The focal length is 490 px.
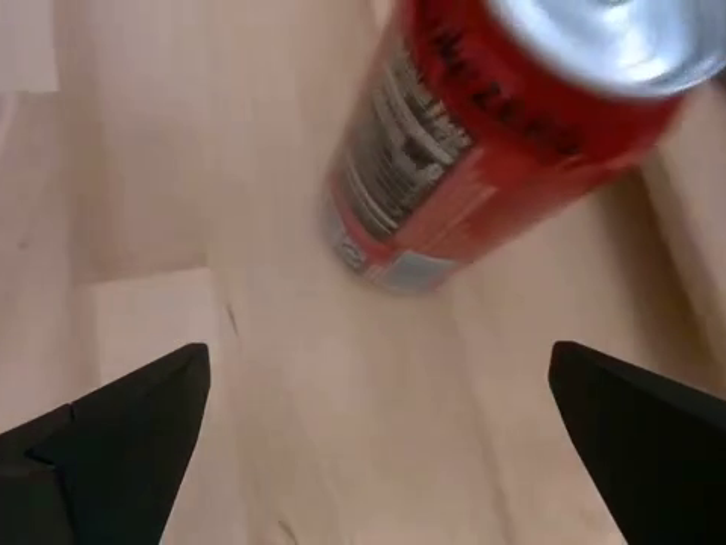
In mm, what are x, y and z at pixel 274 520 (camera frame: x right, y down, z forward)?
(-29, 82, 160)

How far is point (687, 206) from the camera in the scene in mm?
188

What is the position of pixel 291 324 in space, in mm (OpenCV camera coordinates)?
(-27, 19, 180)

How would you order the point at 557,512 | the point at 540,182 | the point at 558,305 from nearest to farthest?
the point at 540,182 < the point at 557,512 < the point at 558,305

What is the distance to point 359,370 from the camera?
7.16 inches

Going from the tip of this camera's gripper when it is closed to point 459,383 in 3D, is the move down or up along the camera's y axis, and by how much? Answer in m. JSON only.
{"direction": "down", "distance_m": 0.024}

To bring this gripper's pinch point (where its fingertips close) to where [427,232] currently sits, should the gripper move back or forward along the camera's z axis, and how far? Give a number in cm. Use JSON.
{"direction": "forward", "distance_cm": 2.2}

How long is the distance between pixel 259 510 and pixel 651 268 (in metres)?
0.199

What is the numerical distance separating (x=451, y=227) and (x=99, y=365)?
0.405 feet

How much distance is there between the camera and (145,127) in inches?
7.38

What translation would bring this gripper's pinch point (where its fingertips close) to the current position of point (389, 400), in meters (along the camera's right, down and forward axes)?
(0.004, 0.028, 0.072)

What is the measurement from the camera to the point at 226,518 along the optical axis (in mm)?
156

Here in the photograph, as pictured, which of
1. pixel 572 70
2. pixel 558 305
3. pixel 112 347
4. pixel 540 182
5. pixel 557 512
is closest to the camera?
pixel 572 70

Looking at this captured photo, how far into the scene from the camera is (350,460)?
0.172 m

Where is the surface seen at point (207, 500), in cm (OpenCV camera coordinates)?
(-5.1, 7.4, 15.6)

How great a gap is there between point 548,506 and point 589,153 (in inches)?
5.73

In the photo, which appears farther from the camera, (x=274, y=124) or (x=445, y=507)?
(x=274, y=124)

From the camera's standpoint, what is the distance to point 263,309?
179mm

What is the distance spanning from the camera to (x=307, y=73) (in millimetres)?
213

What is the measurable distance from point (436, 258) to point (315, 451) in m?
0.081

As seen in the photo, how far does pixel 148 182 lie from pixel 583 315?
0.610 feet

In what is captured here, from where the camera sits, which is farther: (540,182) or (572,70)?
(540,182)

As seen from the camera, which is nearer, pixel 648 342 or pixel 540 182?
pixel 540 182

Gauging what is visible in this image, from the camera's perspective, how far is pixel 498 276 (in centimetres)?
20.8

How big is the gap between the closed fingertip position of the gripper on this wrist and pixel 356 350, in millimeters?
75

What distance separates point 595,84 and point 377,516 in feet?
0.487

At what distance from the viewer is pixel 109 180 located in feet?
0.583
